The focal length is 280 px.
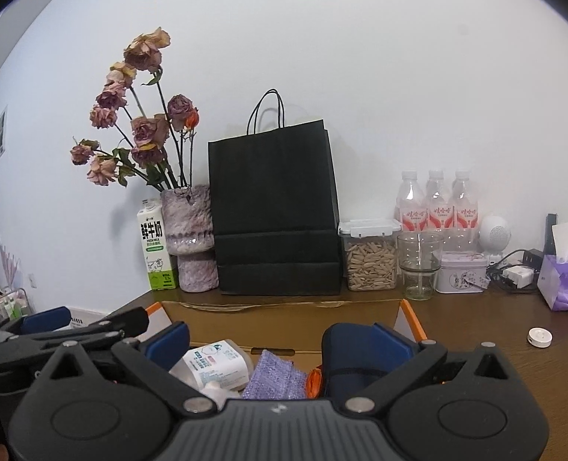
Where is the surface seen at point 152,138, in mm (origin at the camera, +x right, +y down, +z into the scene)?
(-250, -183, 469)

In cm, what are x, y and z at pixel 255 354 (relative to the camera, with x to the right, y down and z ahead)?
(-3.6, 15.9, 32.7)

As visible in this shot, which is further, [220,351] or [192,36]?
[192,36]

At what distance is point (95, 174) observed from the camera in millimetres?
484

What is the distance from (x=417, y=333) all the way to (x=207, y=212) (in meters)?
0.490

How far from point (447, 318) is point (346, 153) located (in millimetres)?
390

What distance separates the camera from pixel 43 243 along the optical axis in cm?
96.1

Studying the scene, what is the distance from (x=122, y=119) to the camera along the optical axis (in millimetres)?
714

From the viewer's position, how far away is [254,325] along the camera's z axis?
1.088ft

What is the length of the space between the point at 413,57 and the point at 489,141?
25.6 centimetres

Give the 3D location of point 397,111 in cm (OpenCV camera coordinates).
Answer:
(24.7, -26.7, 52.9)

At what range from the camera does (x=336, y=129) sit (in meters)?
0.573

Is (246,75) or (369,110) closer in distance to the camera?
(369,110)

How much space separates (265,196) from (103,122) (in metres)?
0.424

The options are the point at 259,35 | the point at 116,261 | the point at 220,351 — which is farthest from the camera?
the point at 116,261

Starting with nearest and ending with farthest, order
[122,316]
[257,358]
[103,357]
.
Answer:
1. [103,357]
2. [122,316]
3. [257,358]

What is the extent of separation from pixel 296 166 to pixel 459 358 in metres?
0.456

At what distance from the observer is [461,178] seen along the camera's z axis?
493 mm

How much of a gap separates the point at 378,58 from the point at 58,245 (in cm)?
134.4

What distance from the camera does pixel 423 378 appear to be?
0.064 metres

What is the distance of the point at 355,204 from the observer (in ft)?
1.934

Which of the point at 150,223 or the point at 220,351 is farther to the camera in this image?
the point at 150,223
